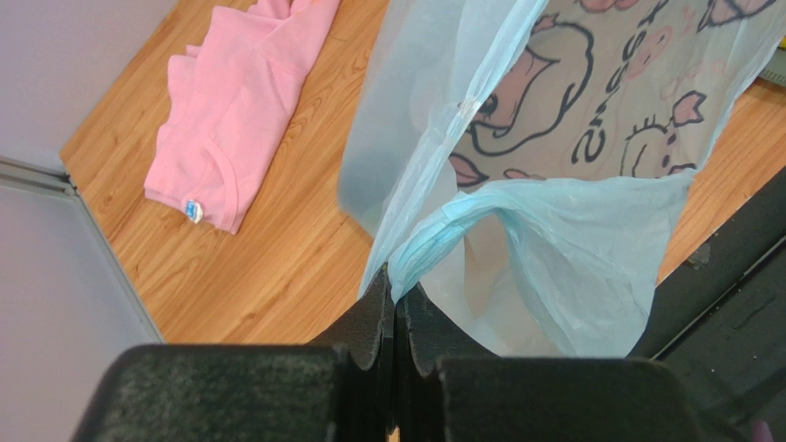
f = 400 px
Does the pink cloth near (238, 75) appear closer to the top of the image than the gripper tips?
Yes
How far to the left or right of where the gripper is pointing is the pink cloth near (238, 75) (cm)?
19.9 to the left
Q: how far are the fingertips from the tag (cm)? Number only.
40.5
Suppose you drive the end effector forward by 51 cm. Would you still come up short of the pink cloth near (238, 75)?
No
